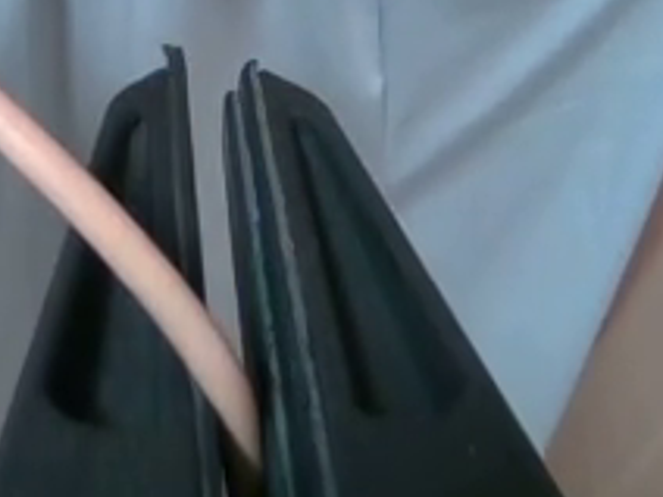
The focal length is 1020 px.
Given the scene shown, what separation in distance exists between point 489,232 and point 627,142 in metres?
0.099

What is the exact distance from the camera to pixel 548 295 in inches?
27.85

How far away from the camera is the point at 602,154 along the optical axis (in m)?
0.626

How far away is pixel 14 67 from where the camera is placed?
441 millimetres

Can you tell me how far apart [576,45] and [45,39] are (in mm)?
283

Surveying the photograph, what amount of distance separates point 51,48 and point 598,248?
1.260 ft

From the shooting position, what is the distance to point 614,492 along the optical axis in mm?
1060

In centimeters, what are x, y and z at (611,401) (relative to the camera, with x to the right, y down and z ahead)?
(24.7, 13.5, 98.9)

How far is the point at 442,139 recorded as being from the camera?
0.596 meters

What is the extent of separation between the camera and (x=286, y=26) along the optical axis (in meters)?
0.487

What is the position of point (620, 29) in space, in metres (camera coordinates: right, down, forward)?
(0.150, -0.116, 0.557)

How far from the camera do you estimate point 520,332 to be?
2.396ft

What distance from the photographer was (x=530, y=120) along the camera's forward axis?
0.598 meters

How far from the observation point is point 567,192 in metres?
0.644

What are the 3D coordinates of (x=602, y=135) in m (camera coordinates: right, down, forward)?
(0.153, -0.066, 0.616)
